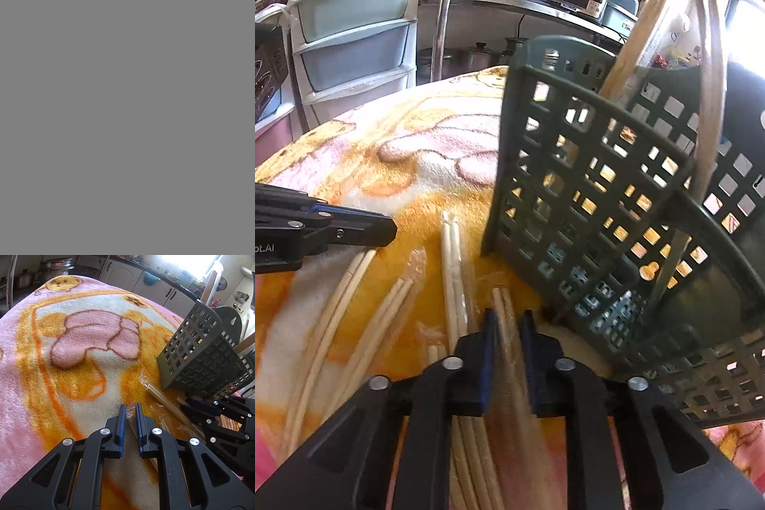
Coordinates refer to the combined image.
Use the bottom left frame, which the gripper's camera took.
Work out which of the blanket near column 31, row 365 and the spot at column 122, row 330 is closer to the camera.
Pretty sure it's the blanket near column 31, row 365.
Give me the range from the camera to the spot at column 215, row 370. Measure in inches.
Approximately 5 inches.
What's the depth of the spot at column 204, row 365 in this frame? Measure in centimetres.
The spot at column 204, row 365 sits about 13 centimetres away.
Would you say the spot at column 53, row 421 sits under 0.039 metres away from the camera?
no
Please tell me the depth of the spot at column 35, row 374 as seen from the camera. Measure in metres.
Approximately 0.10 metres.
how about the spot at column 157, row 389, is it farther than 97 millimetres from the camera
yes
